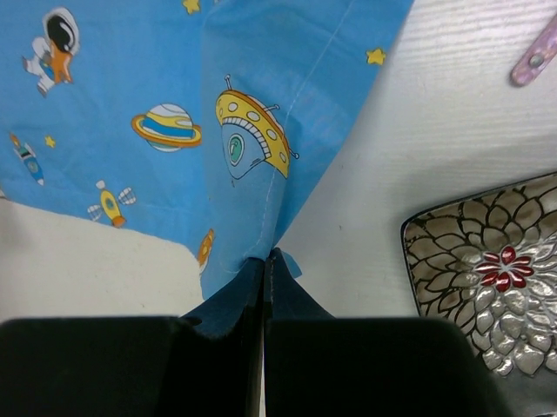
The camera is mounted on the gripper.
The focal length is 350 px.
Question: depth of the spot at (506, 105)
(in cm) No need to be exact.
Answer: Around 18 cm

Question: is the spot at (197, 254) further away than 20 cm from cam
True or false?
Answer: True

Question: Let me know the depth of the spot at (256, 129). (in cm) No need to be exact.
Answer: Around 18 cm

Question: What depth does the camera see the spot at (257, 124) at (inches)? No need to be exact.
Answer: Around 7 in

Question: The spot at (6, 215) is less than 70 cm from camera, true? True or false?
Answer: True

